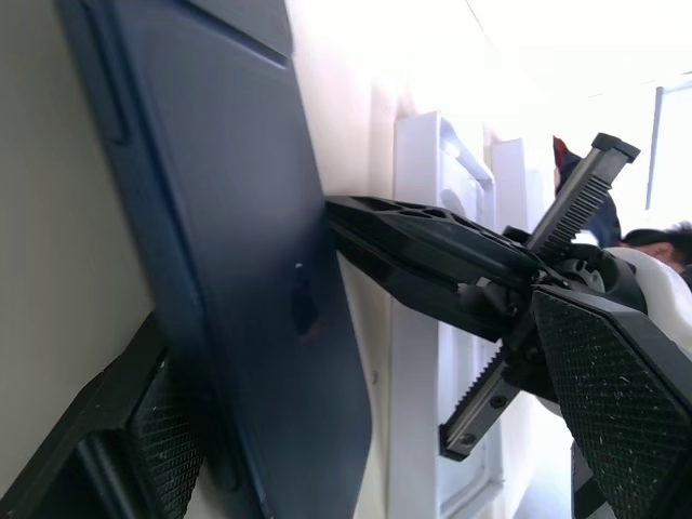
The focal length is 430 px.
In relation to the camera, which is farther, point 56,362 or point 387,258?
point 387,258

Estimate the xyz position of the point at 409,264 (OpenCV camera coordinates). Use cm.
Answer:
(1.9, 0.1, 13.2)

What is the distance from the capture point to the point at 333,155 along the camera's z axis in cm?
15.6

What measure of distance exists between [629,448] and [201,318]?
0.07 metres

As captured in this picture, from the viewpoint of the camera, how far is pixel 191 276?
0.06 m

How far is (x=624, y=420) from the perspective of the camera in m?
0.07

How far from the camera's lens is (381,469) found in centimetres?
16.9

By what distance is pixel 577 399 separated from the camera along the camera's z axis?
0.08m

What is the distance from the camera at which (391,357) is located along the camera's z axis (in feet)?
0.59

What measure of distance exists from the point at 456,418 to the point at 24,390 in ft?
0.44

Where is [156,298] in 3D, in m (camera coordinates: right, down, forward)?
(-0.029, 0.006, 0.066)

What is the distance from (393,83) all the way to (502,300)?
12.7cm

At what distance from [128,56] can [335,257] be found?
0.254 feet

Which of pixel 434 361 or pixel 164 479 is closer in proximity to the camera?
pixel 164 479

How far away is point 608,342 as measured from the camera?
0.07 meters

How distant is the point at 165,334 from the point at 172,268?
0.036 ft

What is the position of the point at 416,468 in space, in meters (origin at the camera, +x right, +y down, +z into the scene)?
(0.028, 0.082, 0.167)

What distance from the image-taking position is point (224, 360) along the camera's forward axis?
0.07 m

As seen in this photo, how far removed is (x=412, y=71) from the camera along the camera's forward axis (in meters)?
0.23

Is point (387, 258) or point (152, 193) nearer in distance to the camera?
point (152, 193)
